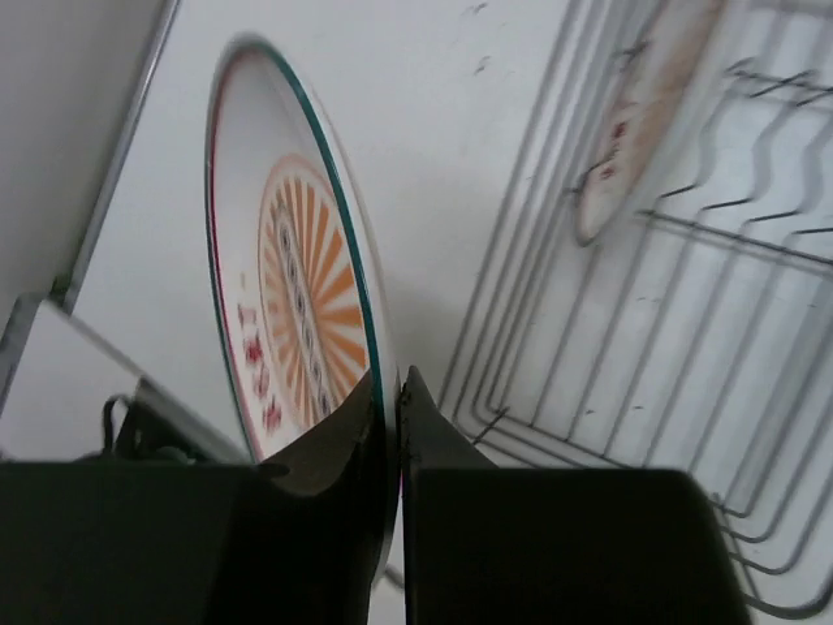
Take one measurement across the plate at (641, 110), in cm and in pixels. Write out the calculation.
Physical span: about 6.2 cm
Opposite edges: (615, 99), (686, 133)
Span in the image = sqrt((686 - 615)^2 + (133 - 99)^2) = 79 px
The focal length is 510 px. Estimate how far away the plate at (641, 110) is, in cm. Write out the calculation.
Distance = focal length * physical span / span in the image = 510 * 6.2 / 79 = 40.0 cm
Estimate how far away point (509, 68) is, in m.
0.44
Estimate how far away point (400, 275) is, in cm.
48.3
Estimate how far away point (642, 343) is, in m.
0.41
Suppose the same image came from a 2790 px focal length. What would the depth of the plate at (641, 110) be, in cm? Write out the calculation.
Distance = focal length * physical span / span in the image = 2790 * 6.2 / 79 = 219.0 cm
